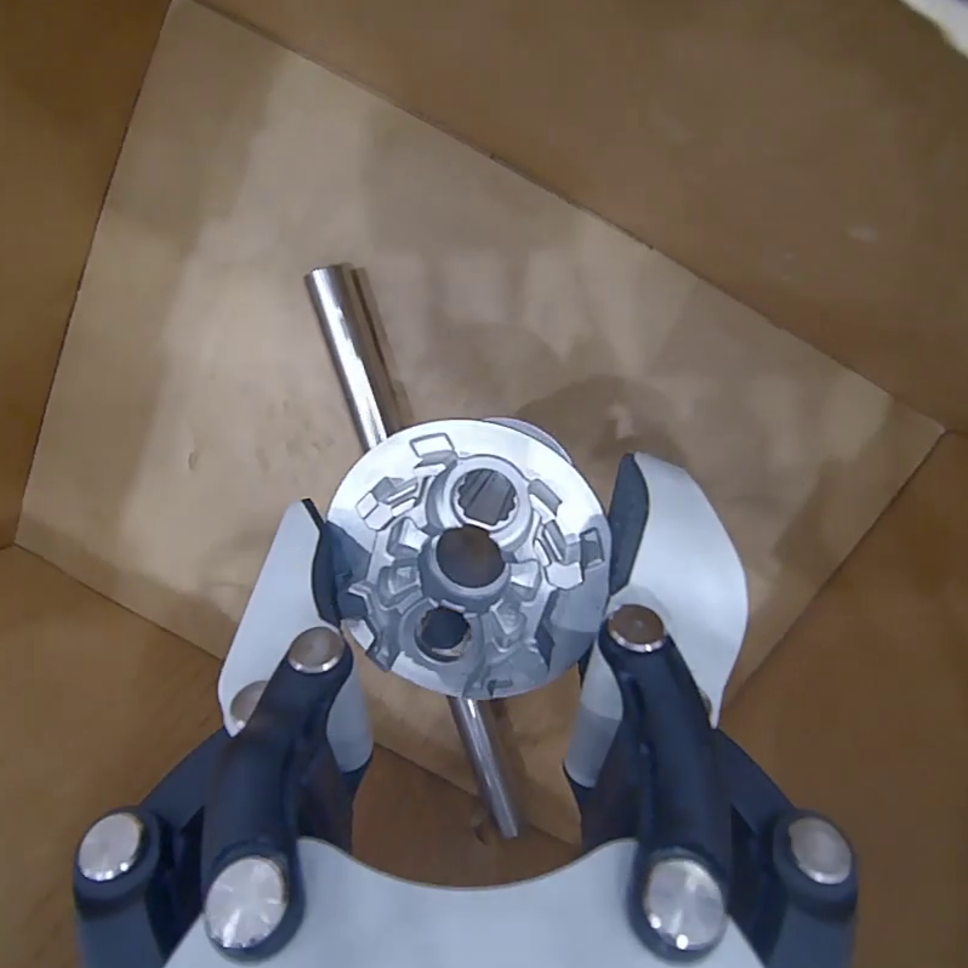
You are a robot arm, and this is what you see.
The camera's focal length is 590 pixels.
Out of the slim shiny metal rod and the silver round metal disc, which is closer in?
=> silver round metal disc
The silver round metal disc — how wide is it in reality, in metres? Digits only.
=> 0.046
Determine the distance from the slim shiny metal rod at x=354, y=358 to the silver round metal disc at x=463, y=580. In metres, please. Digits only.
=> 0.108
